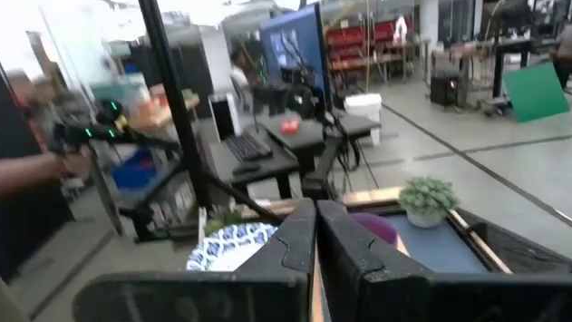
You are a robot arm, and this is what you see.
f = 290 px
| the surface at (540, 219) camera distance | 6.7 feet |
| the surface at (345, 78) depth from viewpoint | 16.5 feet |
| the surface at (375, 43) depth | 16.4 feet |
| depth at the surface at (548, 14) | 12.4 feet |
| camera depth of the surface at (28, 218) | 9.1 feet |
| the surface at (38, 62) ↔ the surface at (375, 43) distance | 15.5 feet |
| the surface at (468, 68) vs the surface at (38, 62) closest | the surface at (38, 62) |
